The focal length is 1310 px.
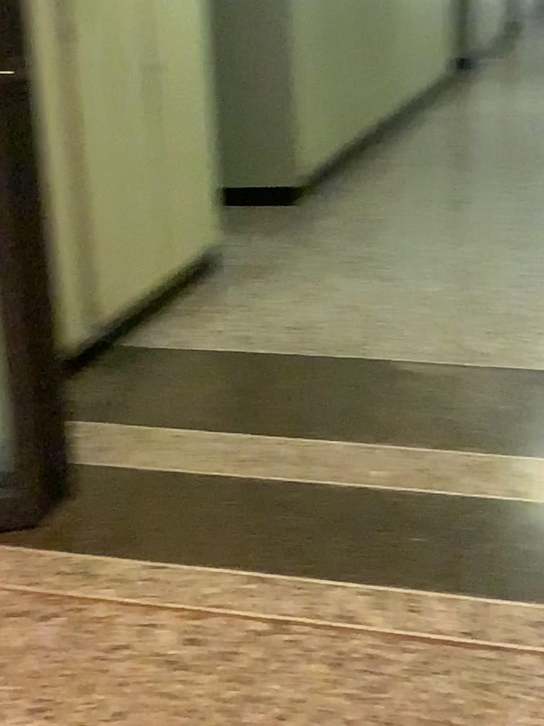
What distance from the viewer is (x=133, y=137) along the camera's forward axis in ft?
16.2

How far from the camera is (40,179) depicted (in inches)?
172

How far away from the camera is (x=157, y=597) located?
2966 mm

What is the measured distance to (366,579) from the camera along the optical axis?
300 centimetres

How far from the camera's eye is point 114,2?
15.3ft

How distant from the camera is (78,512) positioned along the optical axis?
134 inches

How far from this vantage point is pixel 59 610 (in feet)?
9.63

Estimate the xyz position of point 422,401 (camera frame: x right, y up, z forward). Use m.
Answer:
(0.46, -0.12, 4.01)

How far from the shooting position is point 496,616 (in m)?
2.81

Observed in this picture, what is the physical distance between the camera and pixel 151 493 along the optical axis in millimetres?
3496
